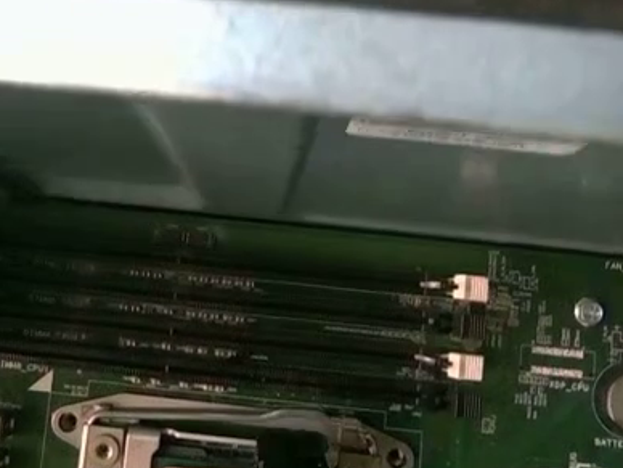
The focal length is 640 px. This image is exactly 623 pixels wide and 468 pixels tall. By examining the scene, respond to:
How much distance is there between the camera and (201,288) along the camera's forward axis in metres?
0.18

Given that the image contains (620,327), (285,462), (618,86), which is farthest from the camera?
(620,327)

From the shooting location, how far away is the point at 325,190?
0.452ft

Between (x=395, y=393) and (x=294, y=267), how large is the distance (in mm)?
45

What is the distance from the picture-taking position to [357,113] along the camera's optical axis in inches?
1.55

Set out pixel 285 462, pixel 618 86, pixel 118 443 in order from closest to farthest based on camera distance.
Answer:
pixel 618 86 < pixel 285 462 < pixel 118 443

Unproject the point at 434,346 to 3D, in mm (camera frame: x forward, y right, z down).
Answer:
(181, 34, 31)

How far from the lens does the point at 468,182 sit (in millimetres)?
118

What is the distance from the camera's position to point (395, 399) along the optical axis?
18.3cm

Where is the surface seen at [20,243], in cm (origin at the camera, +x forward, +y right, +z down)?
(18.0, -8.6, 0.3)

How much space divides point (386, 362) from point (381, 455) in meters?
0.03

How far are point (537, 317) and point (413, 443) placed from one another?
5.1 cm

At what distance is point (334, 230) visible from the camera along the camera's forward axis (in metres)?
0.19

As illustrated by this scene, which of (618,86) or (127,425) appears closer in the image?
(618,86)

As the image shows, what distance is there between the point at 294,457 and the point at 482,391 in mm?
71

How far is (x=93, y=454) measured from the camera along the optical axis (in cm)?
17.1

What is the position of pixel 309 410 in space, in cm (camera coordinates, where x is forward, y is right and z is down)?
(18.2, -0.1, 5.0)

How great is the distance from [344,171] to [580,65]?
7.6 cm

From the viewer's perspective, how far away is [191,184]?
5.78 inches

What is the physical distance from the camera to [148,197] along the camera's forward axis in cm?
17.5

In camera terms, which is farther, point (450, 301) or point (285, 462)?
point (450, 301)

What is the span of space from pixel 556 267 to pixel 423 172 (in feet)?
0.32
